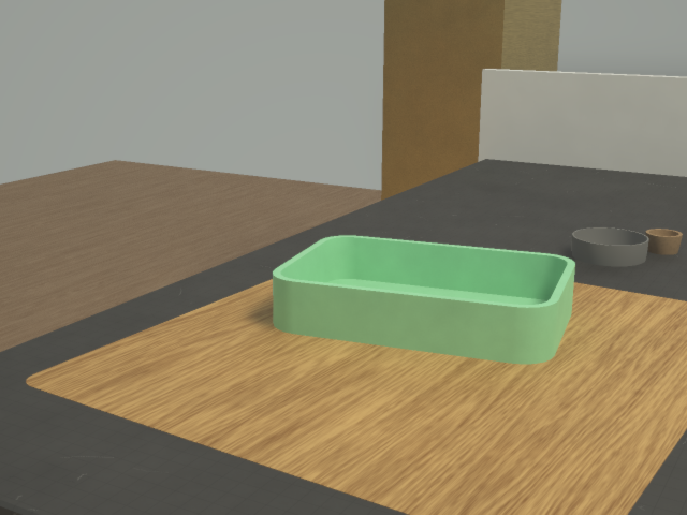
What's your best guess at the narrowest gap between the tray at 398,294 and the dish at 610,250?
12.7cm
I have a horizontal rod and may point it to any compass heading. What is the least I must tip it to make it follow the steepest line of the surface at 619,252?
88 degrees
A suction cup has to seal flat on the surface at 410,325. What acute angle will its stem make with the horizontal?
0 degrees
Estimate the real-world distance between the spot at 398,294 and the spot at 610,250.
29.2cm
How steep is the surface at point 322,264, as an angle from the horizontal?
90 degrees
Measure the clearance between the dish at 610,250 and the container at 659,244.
1.0cm
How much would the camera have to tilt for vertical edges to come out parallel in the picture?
16 degrees
